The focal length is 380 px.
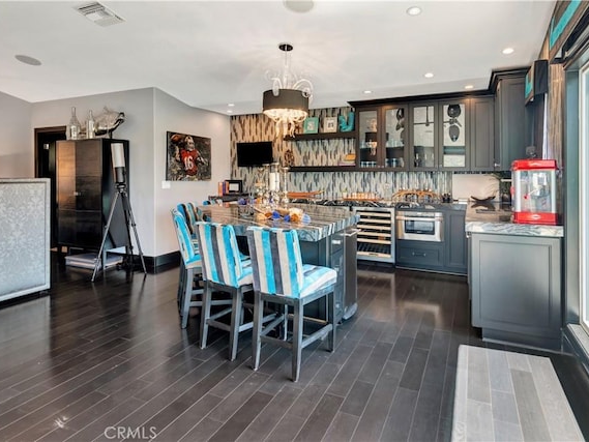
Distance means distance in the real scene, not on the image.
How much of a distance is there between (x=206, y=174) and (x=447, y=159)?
13.5 ft

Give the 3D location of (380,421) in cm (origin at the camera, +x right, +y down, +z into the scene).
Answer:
(47, 110, 208)

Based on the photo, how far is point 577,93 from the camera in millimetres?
2657

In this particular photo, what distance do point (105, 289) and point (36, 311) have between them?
856mm

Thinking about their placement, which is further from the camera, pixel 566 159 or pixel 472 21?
pixel 472 21

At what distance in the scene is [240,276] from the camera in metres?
2.83

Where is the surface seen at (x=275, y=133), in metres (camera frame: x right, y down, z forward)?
(-0.36, -1.68, 7.24)

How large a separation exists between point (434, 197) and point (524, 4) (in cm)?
318

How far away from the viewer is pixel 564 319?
9.25ft

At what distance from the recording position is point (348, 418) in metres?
2.11

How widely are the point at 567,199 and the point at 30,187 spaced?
5.14 m

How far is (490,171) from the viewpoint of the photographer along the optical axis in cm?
545

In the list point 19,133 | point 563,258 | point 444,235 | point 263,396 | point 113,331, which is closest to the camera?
point 263,396

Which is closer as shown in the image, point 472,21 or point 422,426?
point 422,426

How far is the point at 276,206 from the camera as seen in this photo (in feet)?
12.9

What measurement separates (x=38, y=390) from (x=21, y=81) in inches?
215

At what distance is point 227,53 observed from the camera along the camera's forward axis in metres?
4.38

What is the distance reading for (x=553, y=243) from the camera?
2840mm

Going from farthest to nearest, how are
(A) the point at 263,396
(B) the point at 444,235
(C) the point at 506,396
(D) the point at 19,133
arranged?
(D) the point at 19,133 > (B) the point at 444,235 > (A) the point at 263,396 > (C) the point at 506,396

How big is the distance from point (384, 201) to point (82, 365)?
15.4 feet

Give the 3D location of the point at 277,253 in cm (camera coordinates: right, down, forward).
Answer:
(-11, 21, 249)

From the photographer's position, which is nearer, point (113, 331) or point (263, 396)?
point (263, 396)

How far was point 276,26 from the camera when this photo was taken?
370cm
